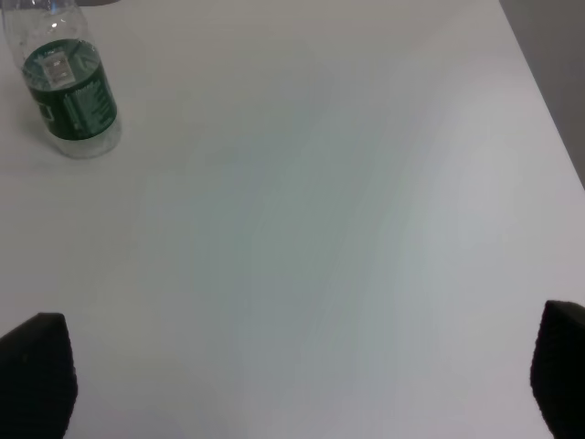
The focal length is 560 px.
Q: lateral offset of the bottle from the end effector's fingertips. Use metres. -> 0.149 left
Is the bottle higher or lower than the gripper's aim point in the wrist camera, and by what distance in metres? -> 0.032 up
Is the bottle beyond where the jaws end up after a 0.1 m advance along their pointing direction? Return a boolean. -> True
